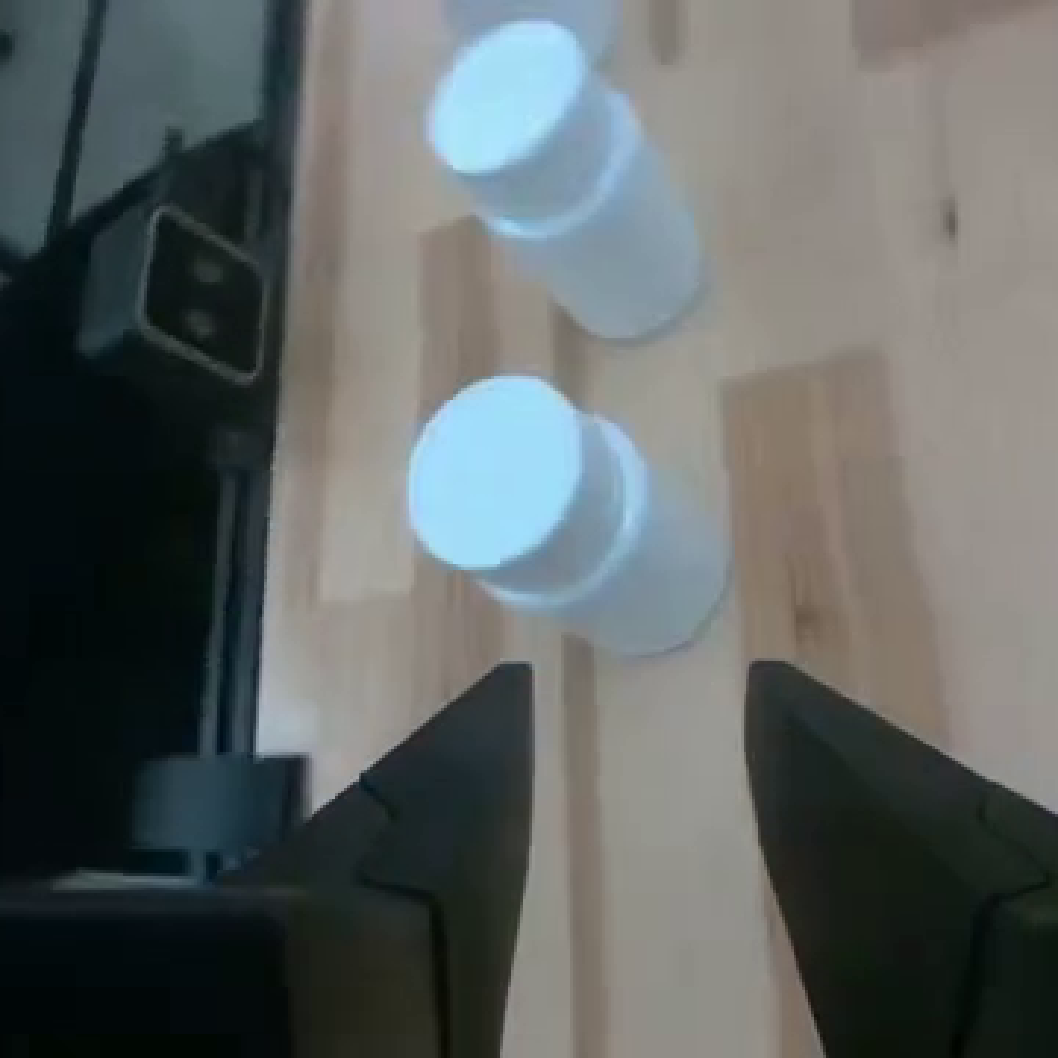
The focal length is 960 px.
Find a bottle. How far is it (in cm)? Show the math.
Pixel: (536, 133)
Edges: (492, 237), (641, 136)
Apparent span = sqrt((641 - 492)^2 + (237 - 136)^2) = 180 px
Actual span: about 3.7 cm
Depth = focal length * actual span / apparent span = 960 * 3.7 / 180 = 19.7 cm
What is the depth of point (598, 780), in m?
0.214
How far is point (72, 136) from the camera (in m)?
2.099
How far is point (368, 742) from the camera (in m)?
0.246
